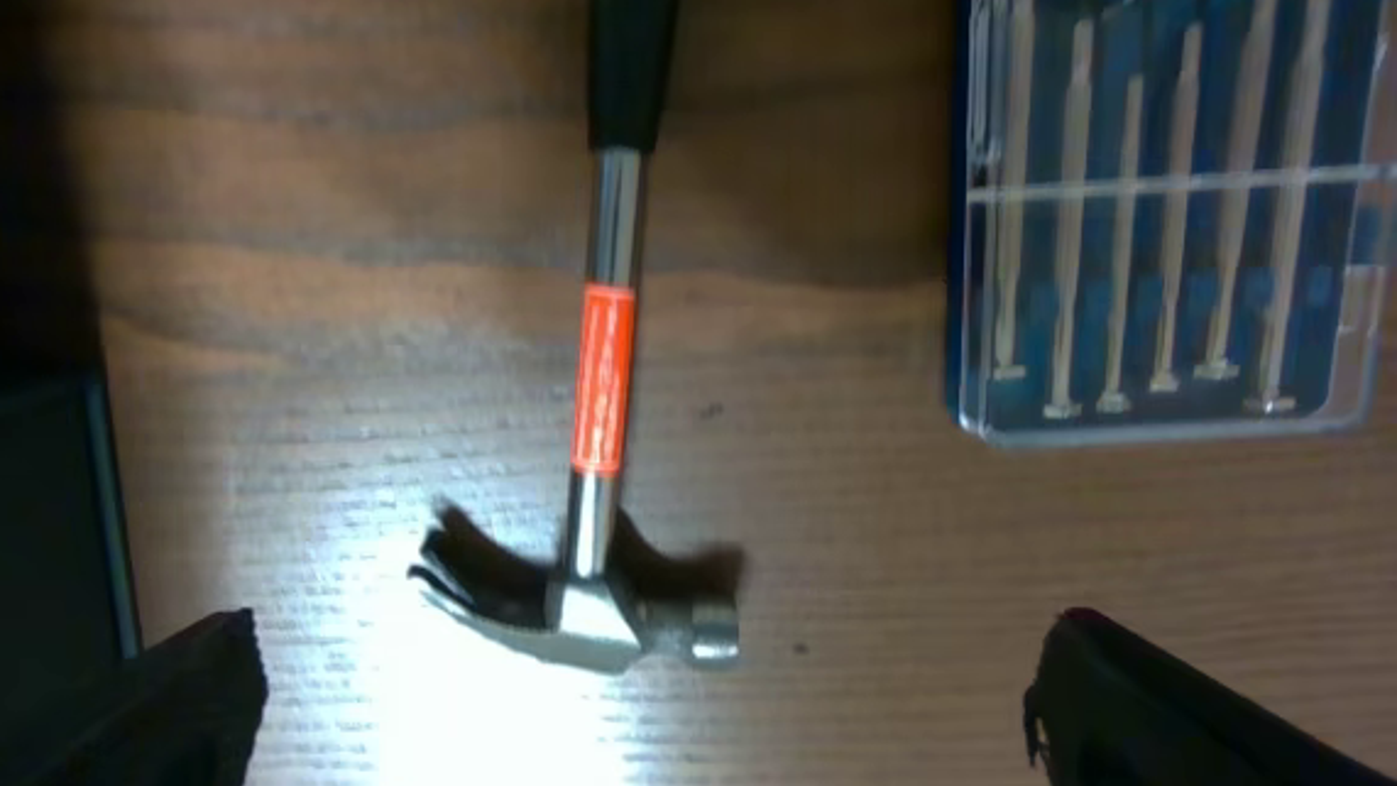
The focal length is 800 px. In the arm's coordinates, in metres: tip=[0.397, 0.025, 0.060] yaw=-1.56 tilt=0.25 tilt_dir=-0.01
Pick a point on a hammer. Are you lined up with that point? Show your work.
Hammer: pixel (568, 613)
Spot straight below the gripper: (606, 516)
Gap right in the image: about -0.008 m
Gap up in the image: about -0.020 m
Image right, in the arm's axes = (cos(yaw), sin(yaw)) = (cos(-1.56), sin(-1.56)) = (0.011, -1.000)
Image up, in the arm's axes = (-sin(yaw), cos(yaw)) = (1.000, 0.011)
Move = gap right * image right + gap up * image up = -0.008 * (0.011, -1.000) + (-0.020) * (1.000, 0.011) = (-0.020, 0.008) m
New position = tip + move = (0.397, 0.025) + (-0.020, 0.008) = (0.377, 0.033) m
Length of the move = sqrt((-0.020)^2 + 0.008^2) = 0.022 m
Lined up (within 0.02 m)? 0.022 >= 0.02, so no
